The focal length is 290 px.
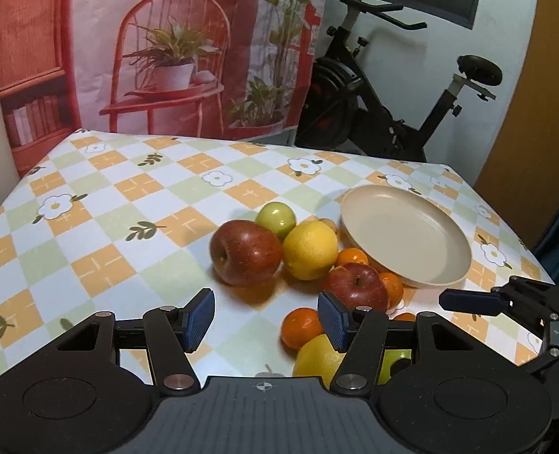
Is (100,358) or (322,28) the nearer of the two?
(100,358)

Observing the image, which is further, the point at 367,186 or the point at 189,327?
the point at 367,186

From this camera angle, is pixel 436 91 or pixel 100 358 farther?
pixel 436 91

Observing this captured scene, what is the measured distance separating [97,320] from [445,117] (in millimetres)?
1614

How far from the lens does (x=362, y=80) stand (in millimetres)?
1220

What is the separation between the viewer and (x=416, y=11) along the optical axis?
1.078 metres

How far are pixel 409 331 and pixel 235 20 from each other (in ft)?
3.444

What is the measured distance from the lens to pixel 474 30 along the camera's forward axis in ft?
3.050

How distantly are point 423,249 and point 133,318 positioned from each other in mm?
357

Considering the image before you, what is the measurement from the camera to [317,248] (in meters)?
0.269

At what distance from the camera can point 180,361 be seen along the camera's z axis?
68 millimetres

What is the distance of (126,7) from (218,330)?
2.646ft

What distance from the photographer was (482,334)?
0.268m

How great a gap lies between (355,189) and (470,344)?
351mm

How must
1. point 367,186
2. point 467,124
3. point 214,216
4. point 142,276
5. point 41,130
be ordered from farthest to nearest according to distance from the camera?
point 467,124 > point 41,130 > point 367,186 > point 214,216 > point 142,276

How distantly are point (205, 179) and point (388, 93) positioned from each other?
4.515 ft

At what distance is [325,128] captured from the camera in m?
1.440

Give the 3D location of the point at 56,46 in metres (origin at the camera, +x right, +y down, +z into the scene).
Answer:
(-0.534, -0.441, 0.450)

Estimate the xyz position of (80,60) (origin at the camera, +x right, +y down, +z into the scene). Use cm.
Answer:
(-50.1, -42.8, 52.8)

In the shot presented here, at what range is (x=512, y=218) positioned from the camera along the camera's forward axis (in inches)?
29.30

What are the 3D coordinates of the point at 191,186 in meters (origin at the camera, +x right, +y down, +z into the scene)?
(-0.122, -0.057, 0.394)

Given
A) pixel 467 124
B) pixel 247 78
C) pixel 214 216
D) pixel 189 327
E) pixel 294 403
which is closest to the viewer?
pixel 294 403

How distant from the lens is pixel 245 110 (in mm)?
1111
